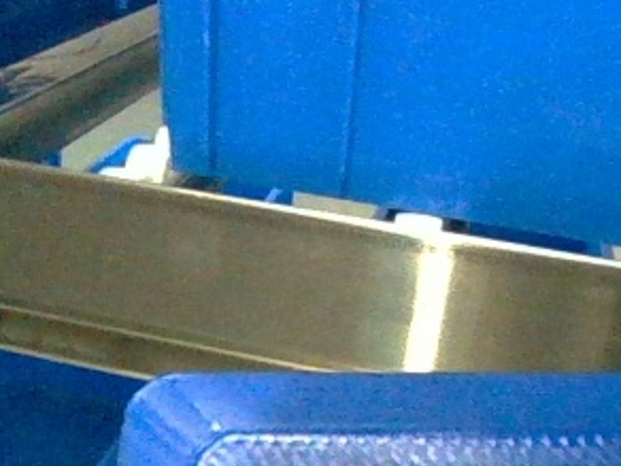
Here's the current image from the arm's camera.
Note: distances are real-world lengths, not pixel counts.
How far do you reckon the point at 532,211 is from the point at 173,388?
Roughly 0.319 metres.
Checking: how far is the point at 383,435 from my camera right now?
Roughly 0.079 metres.
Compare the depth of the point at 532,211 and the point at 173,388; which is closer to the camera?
The point at 173,388.
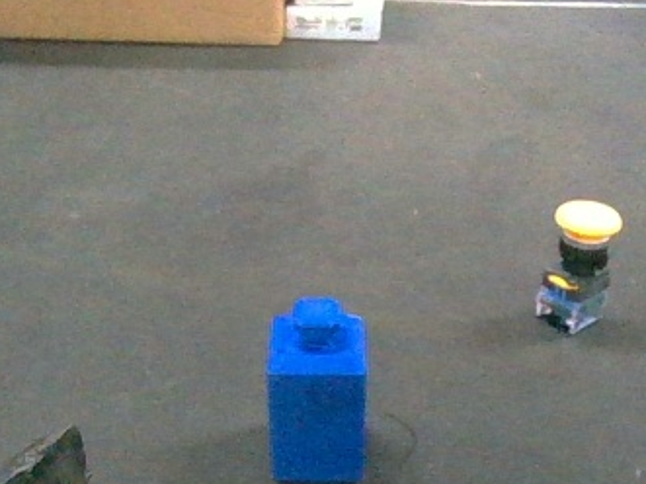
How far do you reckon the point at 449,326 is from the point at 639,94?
Roughly 0.607 metres.
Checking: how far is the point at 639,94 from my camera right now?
Roughly 0.971 metres.
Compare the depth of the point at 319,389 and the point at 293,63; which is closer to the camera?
The point at 319,389.
